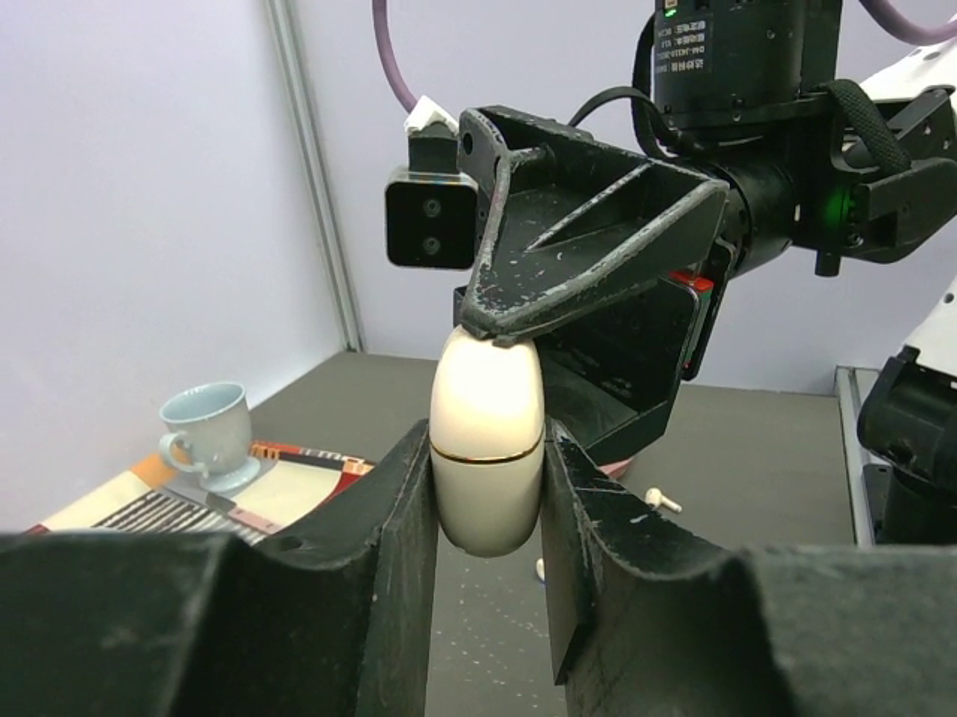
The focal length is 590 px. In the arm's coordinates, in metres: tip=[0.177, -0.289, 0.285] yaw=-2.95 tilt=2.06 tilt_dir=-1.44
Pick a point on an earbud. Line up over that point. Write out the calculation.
Earbud: pixel (486, 418)
Going straight down, the gripper lands at: (489, 434)
Error right in the image ≈ 0.003 m
Error up in the image ≈ -0.029 m (measured in the arm's xy plane; from this camera angle, the point appears above the landing spot)
Image right, in the arm's axes = (cos(yaw), sin(yaw)) = (cos(-2.95), sin(-2.95)) = (-0.982, -0.190)
Image up, in the arm's axes = (-sin(yaw), cos(yaw)) = (0.190, -0.982)
Move = error right × image right + error up × image up = 0.003 × (-0.982, -0.190) + (-0.029) × (0.190, -0.982) = (-0.008, 0.028) m
Target = tip + move = (0.177, -0.289) + (-0.008, 0.028) = (0.169, -0.261) m
Length of the move = √((-0.008)² + 0.028²) = 0.029 m
Already lined up (within 0.02 m)? 0.029 ≥ 0.02, so no
